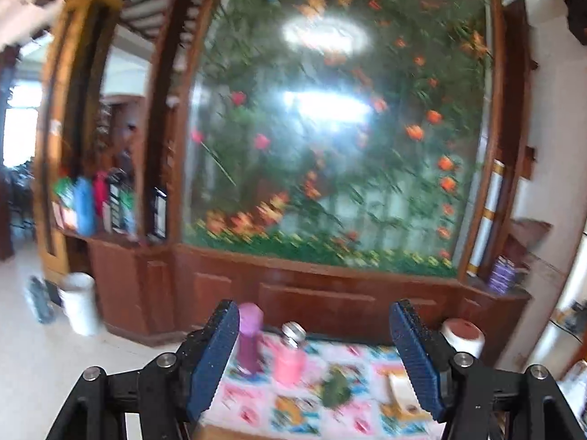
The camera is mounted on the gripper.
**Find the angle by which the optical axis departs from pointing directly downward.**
roughly 76 deg

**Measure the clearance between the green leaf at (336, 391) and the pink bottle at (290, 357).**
roughly 7.2 cm

